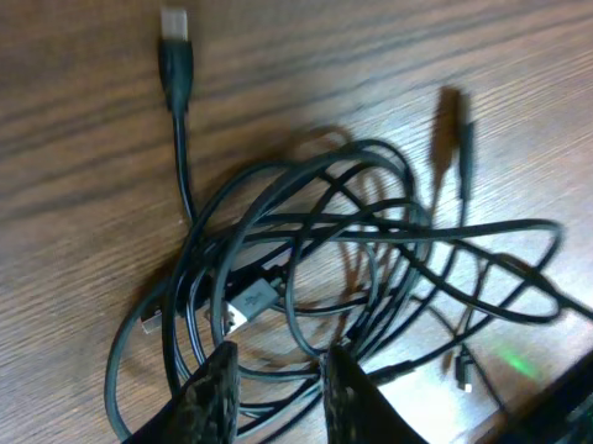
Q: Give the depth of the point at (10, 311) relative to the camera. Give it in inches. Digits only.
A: 5.0
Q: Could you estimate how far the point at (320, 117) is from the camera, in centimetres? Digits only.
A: 15.8
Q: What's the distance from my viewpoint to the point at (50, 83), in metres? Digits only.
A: 0.112
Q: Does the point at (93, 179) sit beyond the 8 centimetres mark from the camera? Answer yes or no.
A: Yes.
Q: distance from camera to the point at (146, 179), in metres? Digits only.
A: 0.134
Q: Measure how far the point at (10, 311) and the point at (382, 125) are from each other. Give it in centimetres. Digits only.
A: 15.4
